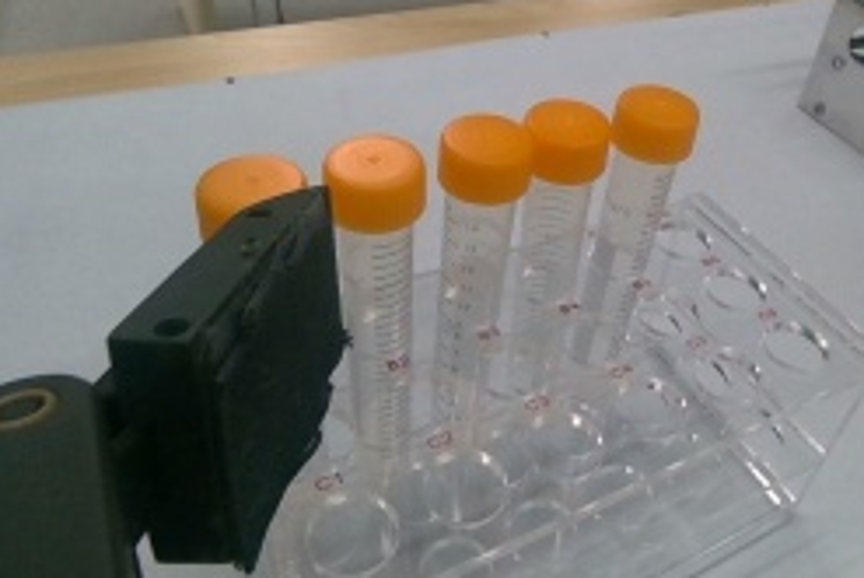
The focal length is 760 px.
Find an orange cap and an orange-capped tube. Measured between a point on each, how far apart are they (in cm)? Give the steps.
Orange cap: pixel (372, 162), depth: about 15.2 cm
Orange-capped tube: pixel (250, 180), depth: about 13.7 cm
Offset in the image plane: about 2.0 cm
Depth offset = 15.2 - 13.7 = 1.5 cm
Total distance = sqrt(offset in the image plane^2 + depth offset^2) = sqrt(2.0^2 + 1.5^2) = 2.5 cm
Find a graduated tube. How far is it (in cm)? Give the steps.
Position in the image: (655, 117)
Edge pixels: (596, 361), (664, 89)
Apparent span = sqrt((664 - 596)^2 + (361 - 89)^2) = 280 px
Real span: about 7.0 cm
Depth = focal length * real span / apparent span = 760 * 7.0 / 280 = 19.0 cm
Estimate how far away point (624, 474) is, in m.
0.166
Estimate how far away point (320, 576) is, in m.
0.139
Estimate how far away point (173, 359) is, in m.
0.063
